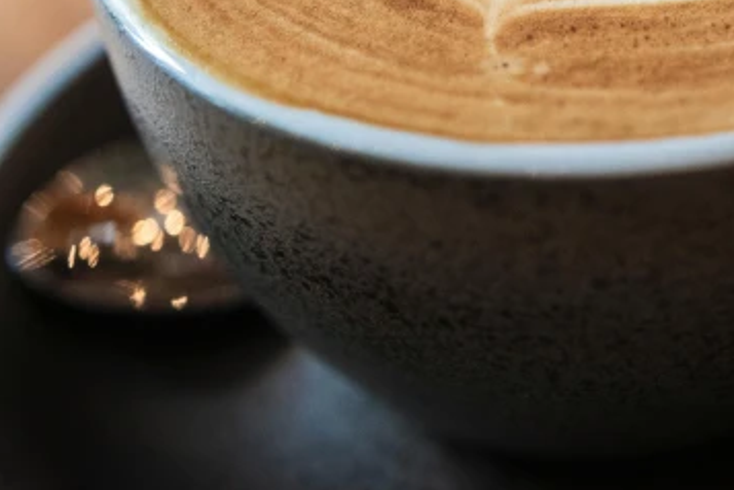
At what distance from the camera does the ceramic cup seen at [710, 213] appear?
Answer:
19.3 cm or so.
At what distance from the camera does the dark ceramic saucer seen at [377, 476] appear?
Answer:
23.0 cm or so.
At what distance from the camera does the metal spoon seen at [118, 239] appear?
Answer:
25.5 cm or so.
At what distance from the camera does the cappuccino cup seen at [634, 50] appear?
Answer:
20.7 cm or so.
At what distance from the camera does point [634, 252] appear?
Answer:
19.4 cm or so.
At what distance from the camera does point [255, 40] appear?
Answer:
20.8 cm or so.
